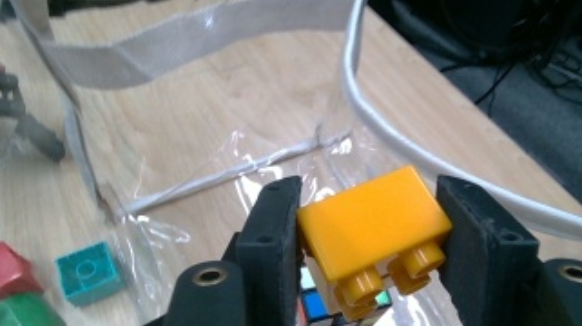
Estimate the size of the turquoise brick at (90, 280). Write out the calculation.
Real size: about 3.6 cm
Opposite edges: (79, 250), (98, 299)
Size in pixels = sqrt((98 - 79)^2 + (299 - 250)^2) = 53 px
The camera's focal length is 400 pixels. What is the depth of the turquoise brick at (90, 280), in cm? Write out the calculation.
Depth = focal length * real size / size in pixels = 400 * 3.6 / 53 = 27.2 cm
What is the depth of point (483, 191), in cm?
9.0
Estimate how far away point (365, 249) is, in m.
0.087
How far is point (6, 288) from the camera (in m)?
0.245
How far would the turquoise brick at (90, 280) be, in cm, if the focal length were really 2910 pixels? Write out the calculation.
Depth = focal length * real size / size in pixels = 2910 * 3.6 / 53 = 197.7 cm
